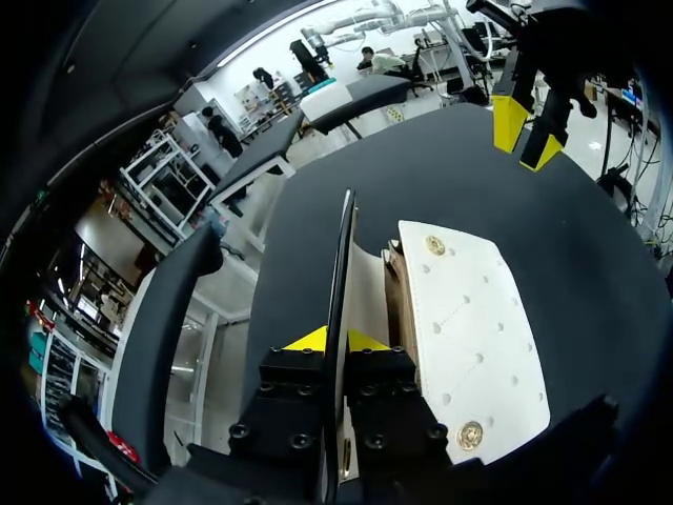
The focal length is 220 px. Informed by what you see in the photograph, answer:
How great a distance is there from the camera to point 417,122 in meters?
0.570

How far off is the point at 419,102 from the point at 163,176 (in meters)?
4.375

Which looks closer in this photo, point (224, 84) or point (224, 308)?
point (224, 308)

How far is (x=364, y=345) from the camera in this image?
9.5 centimetres

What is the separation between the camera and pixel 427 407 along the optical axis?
0.056m

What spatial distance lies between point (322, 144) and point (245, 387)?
3718mm

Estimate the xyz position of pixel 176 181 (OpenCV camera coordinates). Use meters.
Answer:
(-2.724, -1.178, 2.943)

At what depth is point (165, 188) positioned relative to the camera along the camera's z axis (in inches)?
109.09

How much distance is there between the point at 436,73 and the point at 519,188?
15.594ft

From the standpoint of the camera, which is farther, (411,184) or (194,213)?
(194,213)

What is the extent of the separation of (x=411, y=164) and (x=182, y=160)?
14.699 feet

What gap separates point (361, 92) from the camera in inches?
52.61

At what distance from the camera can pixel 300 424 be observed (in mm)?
53

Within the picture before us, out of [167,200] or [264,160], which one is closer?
[264,160]

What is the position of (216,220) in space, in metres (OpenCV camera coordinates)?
(-1.828, -0.461, 3.025)

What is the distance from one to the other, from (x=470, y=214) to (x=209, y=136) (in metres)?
5.473

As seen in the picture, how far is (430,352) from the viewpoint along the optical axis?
113 millimetres

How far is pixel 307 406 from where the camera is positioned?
0.203 ft

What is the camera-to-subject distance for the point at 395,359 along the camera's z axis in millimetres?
80

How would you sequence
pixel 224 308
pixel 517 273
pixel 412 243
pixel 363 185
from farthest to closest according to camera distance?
1. pixel 224 308
2. pixel 363 185
3. pixel 517 273
4. pixel 412 243

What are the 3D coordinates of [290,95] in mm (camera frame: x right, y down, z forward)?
(-1105, -3782, 4386)

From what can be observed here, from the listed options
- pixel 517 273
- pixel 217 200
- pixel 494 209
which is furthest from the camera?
pixel 217 200
